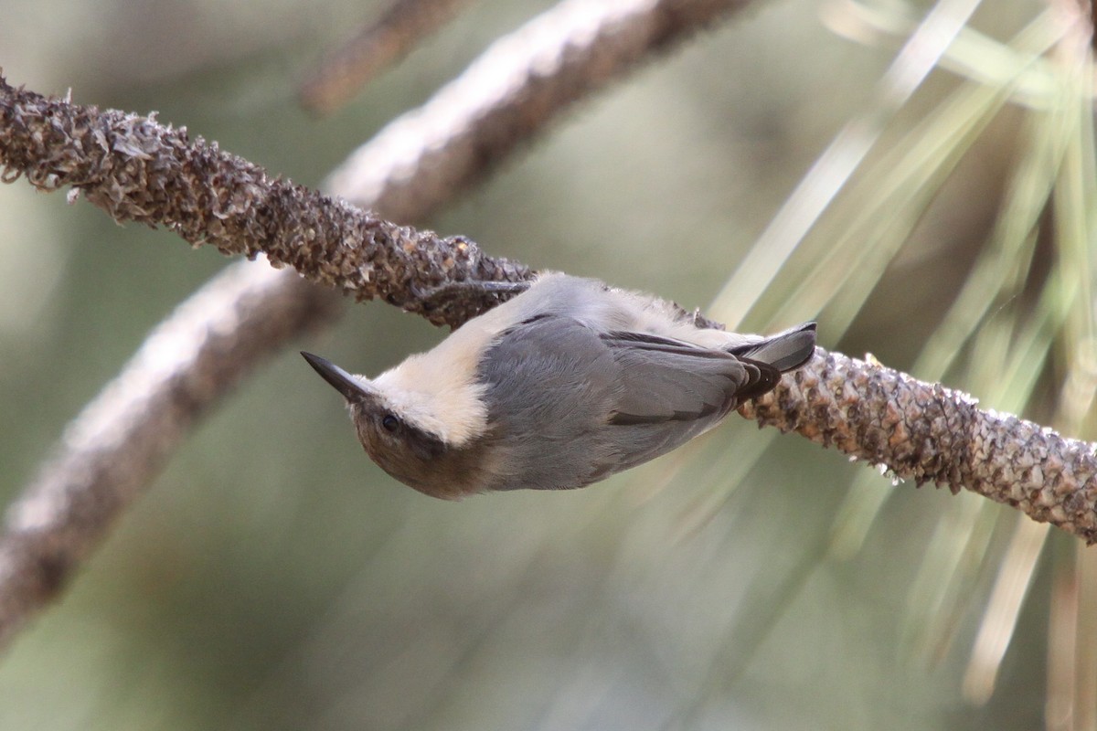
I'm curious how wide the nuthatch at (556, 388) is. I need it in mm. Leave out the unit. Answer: 40
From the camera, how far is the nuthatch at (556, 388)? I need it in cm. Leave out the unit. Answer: 29.8
